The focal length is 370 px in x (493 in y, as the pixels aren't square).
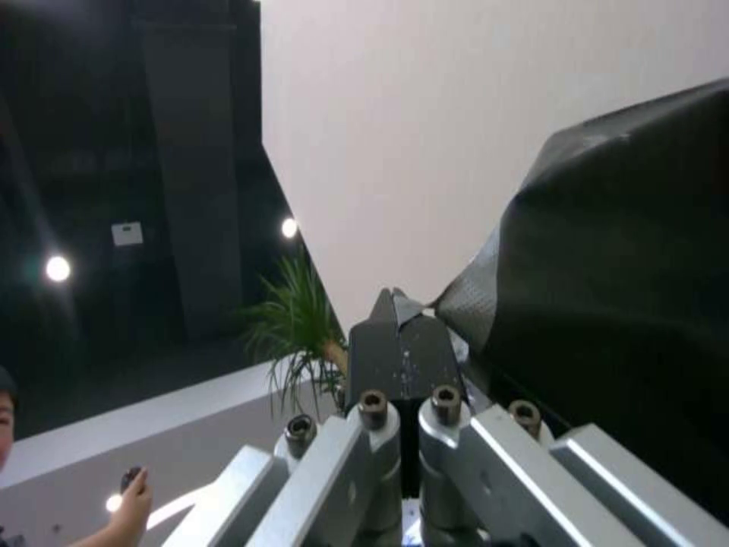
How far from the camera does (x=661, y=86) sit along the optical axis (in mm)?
278

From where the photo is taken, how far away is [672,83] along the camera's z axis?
271 mm
